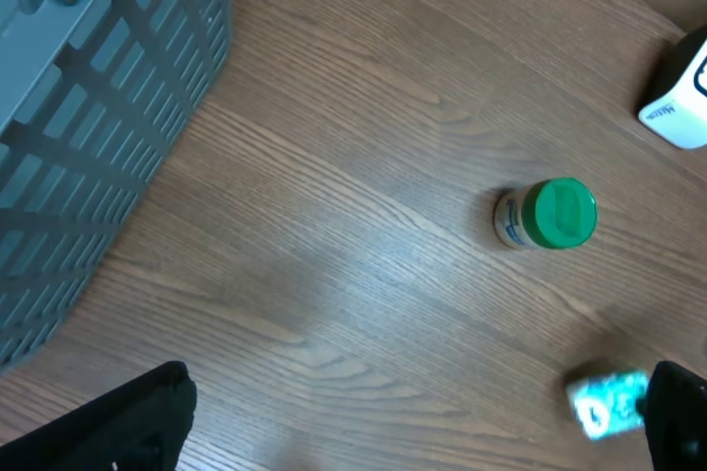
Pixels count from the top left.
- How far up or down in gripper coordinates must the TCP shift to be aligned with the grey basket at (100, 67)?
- up by 5.7 centimetres
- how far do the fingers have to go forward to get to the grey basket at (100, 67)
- ~13.4 centimetres
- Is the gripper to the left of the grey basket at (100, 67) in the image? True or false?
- false
